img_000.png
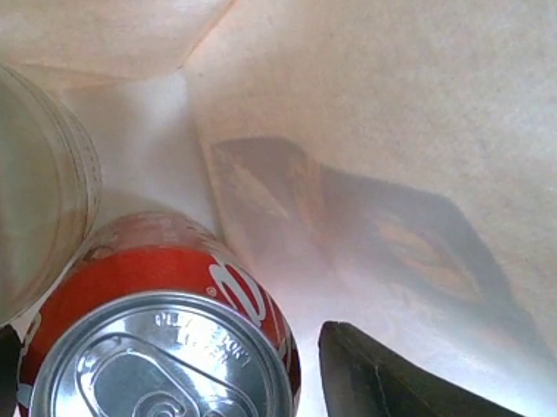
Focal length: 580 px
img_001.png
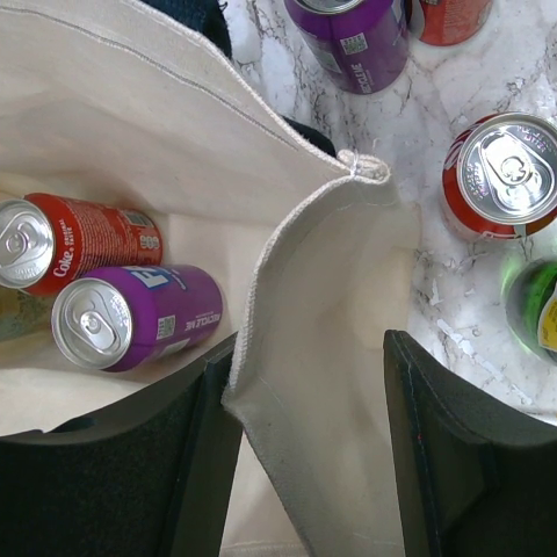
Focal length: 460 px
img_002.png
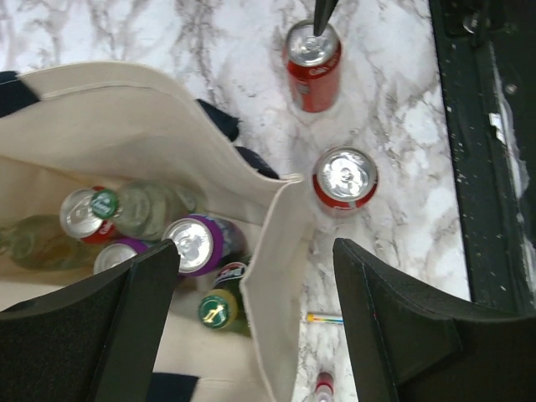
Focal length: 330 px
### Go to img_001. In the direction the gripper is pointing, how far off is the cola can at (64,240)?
0.114 meters ahead.

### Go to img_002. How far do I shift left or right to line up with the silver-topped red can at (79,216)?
Roughly 0.198 meters to the left for the silver-topped red can at (79,216).

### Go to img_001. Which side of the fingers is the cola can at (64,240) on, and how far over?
For the cola can at (64,240): 0.157 meters to the left.

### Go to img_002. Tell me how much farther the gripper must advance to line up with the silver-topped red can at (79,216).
Approx. 0.137 meters.

